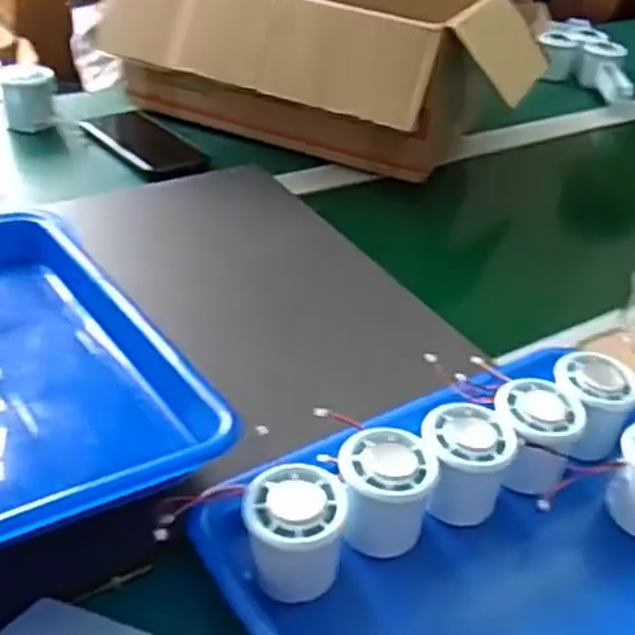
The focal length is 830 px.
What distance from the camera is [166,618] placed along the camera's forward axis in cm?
47.9

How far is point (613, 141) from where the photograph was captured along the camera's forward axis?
6.112 feet

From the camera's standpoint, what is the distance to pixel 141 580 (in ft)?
1.594

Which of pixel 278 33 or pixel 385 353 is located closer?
pixel 385 353

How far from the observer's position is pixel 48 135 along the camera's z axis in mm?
1003

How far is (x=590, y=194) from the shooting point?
196.1 centimetres

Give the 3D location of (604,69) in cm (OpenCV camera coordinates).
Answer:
(41.8, -36.2, 118.0)

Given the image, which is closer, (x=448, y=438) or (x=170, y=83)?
(x=448, y=438)

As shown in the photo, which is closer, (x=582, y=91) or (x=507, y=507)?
(x=507, y=507)

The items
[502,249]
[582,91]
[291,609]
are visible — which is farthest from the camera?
[502,249]

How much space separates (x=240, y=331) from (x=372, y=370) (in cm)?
16.1

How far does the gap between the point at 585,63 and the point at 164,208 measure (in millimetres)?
711

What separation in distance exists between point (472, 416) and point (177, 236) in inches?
16.70

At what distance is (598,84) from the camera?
3.884 feet

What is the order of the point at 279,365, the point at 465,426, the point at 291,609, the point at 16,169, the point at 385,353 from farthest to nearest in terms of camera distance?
the point at 16,169, the point at 279,365, the point at 385,353, the point at 465,426, the point at 291,609

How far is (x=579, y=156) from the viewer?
75.25 inches

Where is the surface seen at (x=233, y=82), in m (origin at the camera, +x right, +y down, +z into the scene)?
(-0.088, -0.248, 0.870)

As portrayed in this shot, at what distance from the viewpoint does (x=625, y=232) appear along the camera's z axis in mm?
1989

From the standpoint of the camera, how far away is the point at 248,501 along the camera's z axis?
459mm

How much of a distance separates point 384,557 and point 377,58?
0.523m

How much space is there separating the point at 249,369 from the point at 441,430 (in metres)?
0.339

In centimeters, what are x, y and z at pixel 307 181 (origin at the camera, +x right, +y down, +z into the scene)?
(-1.1, -15.4, 93.4)

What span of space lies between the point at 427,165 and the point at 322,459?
0.454m
